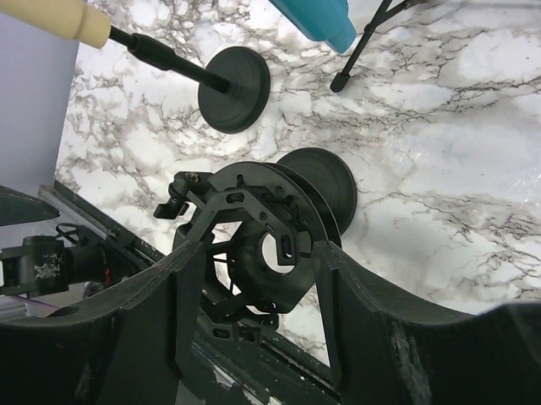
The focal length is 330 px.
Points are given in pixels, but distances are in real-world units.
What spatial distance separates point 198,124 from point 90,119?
294mm

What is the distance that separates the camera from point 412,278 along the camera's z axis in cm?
31.1

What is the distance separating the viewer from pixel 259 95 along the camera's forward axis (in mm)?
396

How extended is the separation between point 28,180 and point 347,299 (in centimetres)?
82.6

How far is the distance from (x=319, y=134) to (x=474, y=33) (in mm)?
166

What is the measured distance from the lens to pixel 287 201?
18.3 centimetres

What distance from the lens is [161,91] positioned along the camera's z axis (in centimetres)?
51.5

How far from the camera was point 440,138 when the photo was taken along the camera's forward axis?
300 mm

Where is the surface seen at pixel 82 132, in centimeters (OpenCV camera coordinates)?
(-37.2, -14.0, 64.4)

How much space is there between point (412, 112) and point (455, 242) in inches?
4.99

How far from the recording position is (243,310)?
0.675 feet

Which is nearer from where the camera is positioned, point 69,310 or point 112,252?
point 69,310

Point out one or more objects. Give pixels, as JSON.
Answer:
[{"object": "ring", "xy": [262, 245]}]

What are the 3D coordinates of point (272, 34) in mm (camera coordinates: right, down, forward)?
(0, -208, 403)

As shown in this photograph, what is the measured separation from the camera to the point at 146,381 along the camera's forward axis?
0.081 m

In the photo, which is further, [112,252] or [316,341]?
[112,252]

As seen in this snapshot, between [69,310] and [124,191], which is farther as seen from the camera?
[124,191]

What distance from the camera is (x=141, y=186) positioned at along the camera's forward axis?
53.8cm
